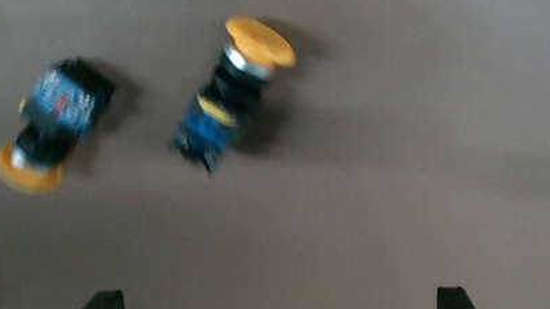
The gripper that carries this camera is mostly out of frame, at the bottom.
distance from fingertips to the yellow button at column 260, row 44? 0.141 metres
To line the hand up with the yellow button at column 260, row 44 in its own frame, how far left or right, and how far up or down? left: 0.017 metres and up: 0.078 metres
